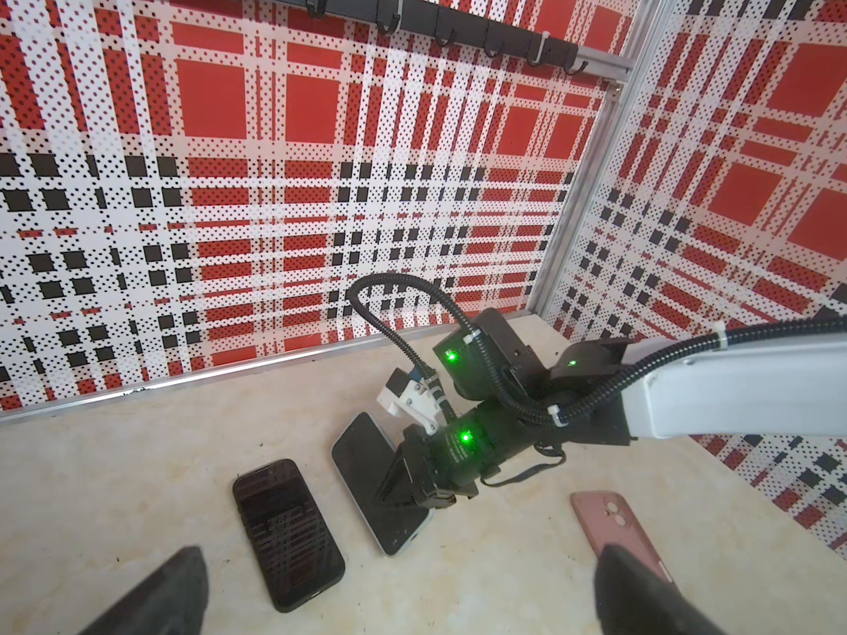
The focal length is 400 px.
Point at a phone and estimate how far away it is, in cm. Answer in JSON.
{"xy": [288, 532], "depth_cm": 42.0}
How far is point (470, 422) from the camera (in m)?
0.372
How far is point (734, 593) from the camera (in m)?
0.458
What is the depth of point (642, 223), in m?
0.734
